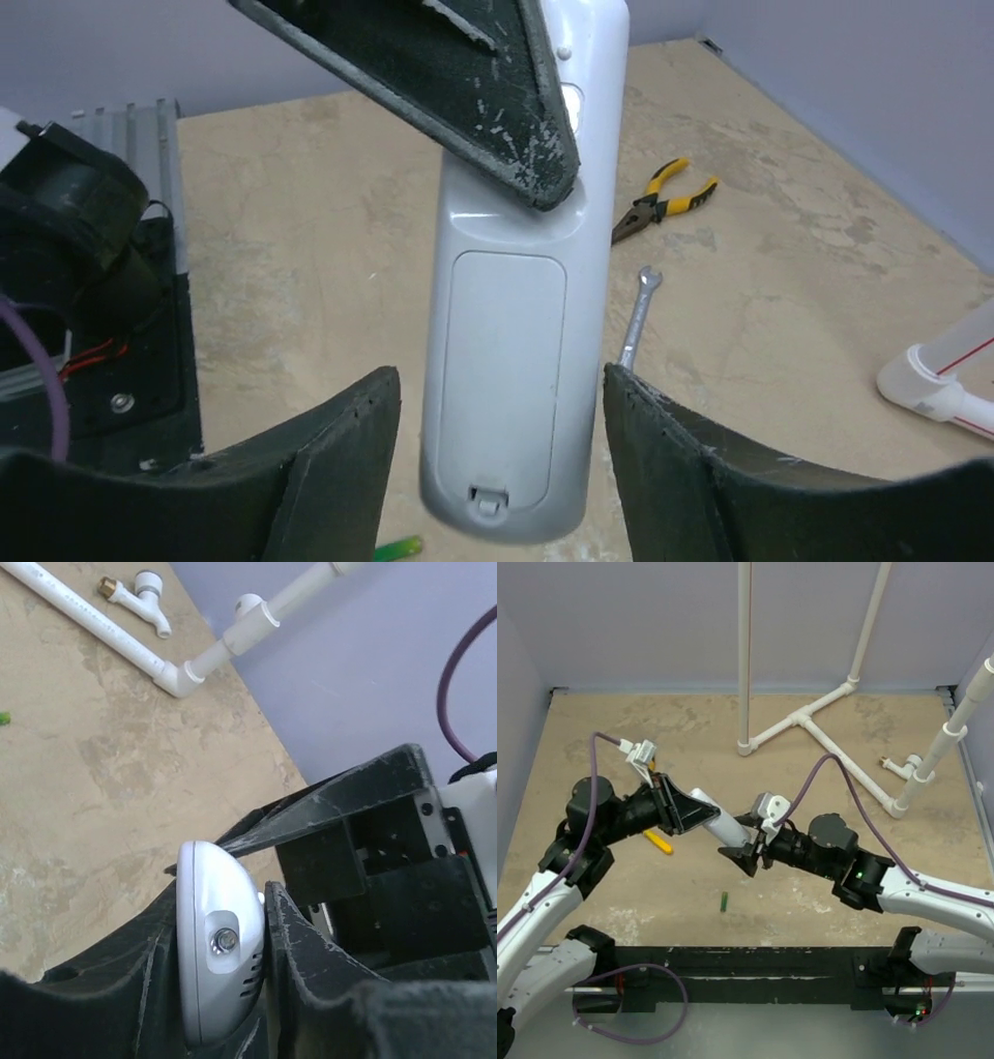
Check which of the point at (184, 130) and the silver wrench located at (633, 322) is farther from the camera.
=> The point at (184, 130)
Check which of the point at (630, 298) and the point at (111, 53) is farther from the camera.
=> The point at (111, 53)
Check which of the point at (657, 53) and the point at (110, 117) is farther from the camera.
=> The point at (657, 53)
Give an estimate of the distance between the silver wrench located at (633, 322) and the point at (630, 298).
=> Approximately 2.7 cm
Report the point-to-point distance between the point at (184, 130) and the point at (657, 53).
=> Approximately 61.2 cm
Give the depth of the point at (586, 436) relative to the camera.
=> Approximately 12.3 cm
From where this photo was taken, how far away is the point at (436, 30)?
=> Approximately 11.1 cm
